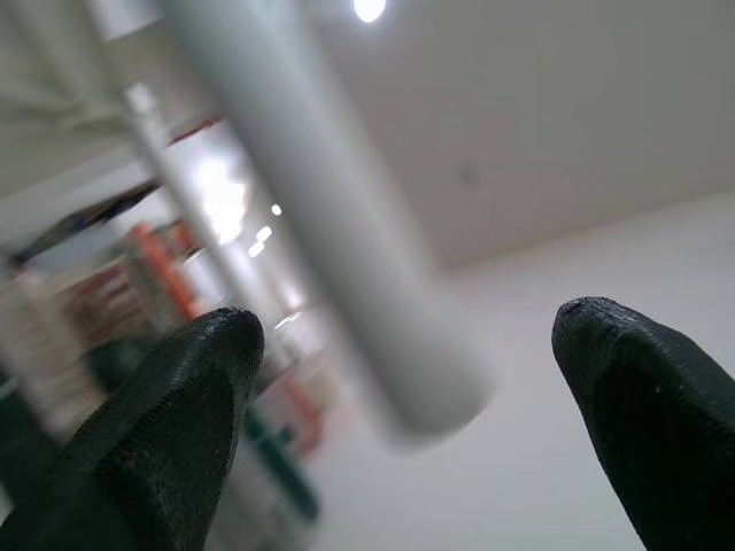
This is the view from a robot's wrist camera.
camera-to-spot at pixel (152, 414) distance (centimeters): 6.2
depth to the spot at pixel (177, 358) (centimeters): 7.2
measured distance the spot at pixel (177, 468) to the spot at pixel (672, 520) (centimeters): 7.0
